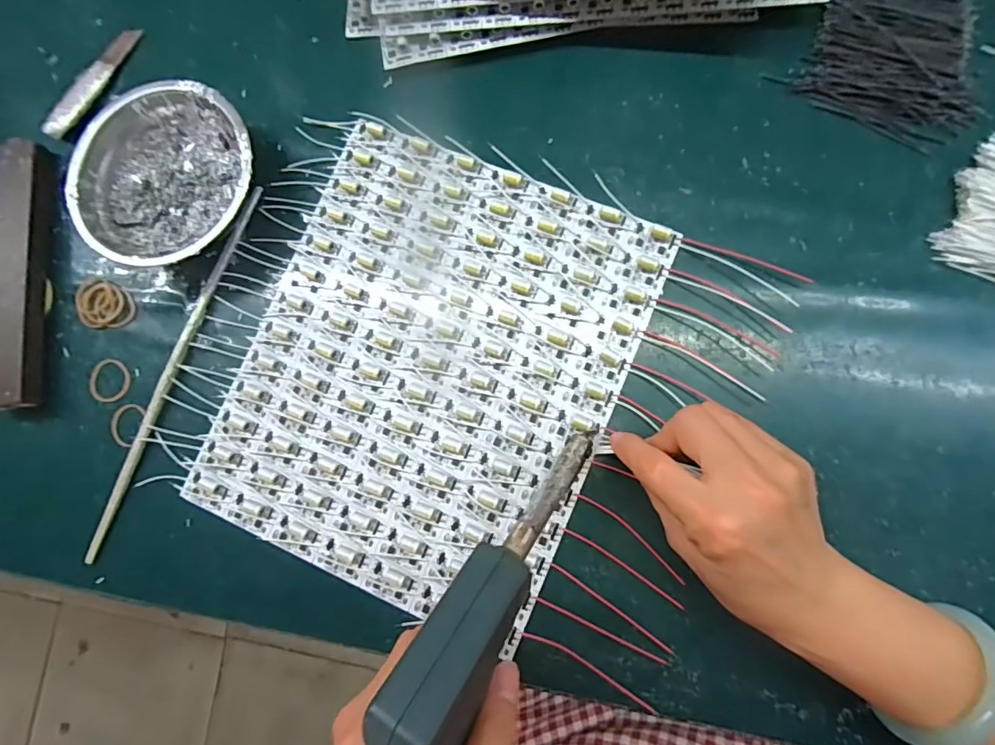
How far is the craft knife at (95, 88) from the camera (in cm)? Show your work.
Edge pixels: (134, 29), (50, 137)
Physical size across the view ≈ 10.5 cm
Size in the image = √((134 − 50)² + (137 − 29)²) = 137 px
Focal length ≈ 490 px
Distance = focal length × physical size / size in the image = 490 × 10.5 / 137 = 37.6 cm
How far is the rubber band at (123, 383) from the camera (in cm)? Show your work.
Edge pixels: (109, 358), (109, 403)
Physical size across the view ≈ 3.2 cm
Size in the image = 403 − 358 = 45 px
Distance = focal length × physical size / size in the image = 490 × 3.2 / 45 = 34.8 cm
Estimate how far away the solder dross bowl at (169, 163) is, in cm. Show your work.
Edge pixels: (66, 172), (252, 172)
Physical size across the view ≈ 12.9 cm
Size in the image = 252 − 66 = 186 px
Distance = focal length × physical size / size in the image = 490 × 12.9 / 186 = 34.0 cm
